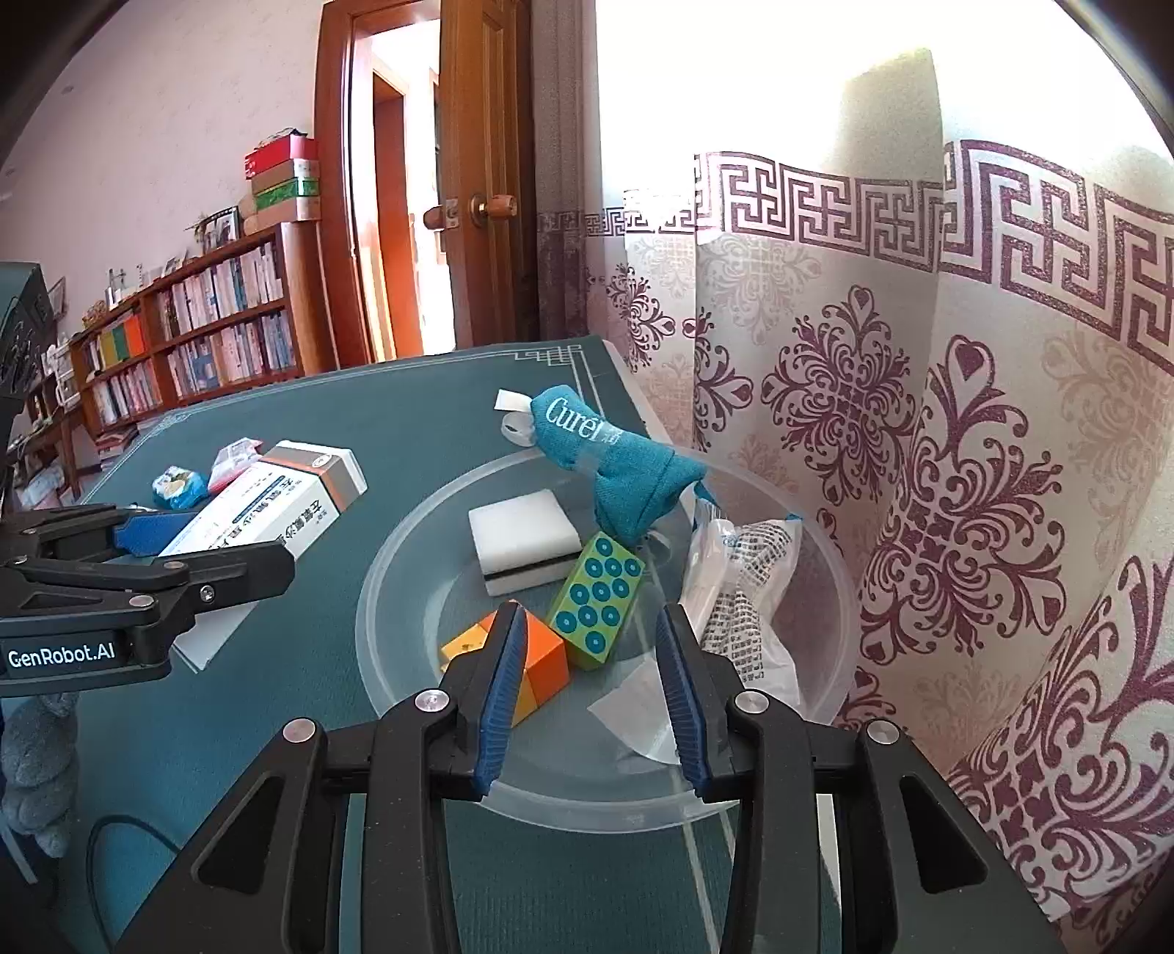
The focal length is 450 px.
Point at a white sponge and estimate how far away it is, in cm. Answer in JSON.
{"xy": [523, 538], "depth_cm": 22.3}
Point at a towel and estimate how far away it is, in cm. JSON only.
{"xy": [642, 475], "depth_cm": 22.8}
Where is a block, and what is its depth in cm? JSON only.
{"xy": [588, 610], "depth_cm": 19.0}
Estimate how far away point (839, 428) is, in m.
0.267
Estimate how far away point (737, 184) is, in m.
0.192
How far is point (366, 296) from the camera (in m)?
1.406
